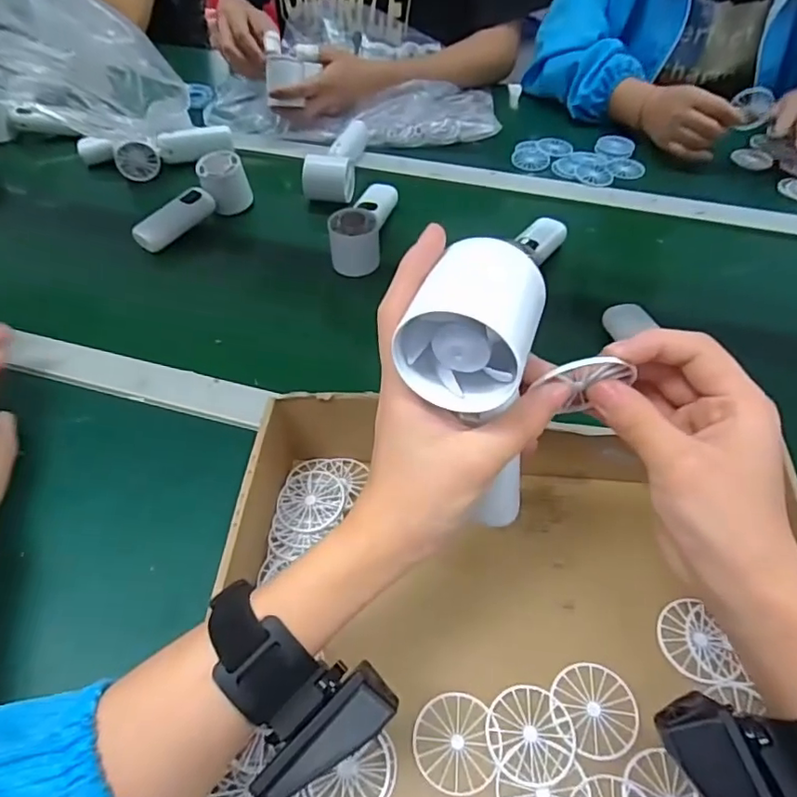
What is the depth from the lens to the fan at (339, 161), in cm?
73.1
